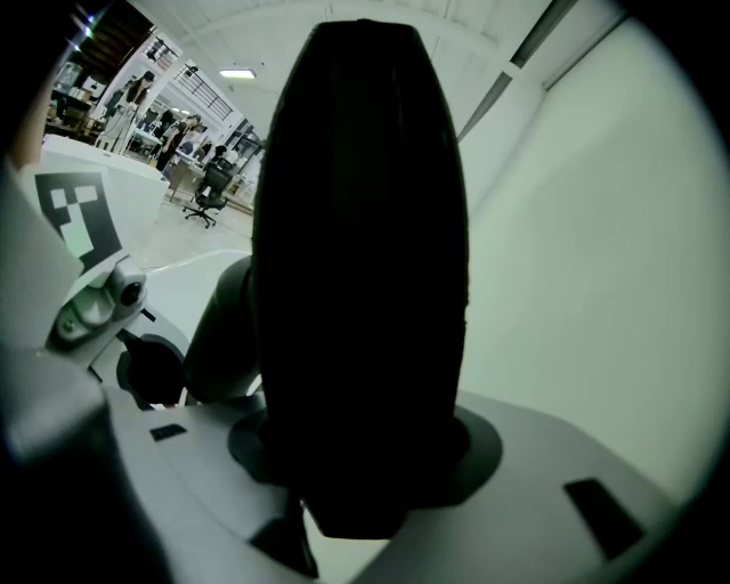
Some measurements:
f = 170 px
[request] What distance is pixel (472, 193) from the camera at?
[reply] 43.7 cm
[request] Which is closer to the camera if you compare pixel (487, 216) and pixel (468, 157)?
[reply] Pixel (487, 216)
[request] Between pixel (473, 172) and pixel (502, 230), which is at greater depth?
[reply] Pixel (473, 172)
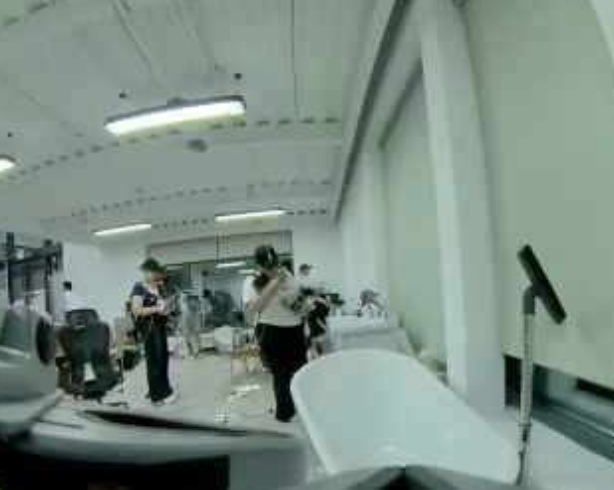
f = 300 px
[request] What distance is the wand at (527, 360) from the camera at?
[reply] 62.3 cm
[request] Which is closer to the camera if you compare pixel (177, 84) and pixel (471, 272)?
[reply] Pixel (471, 272)
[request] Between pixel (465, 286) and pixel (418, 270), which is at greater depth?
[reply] Pixel (418, 270)
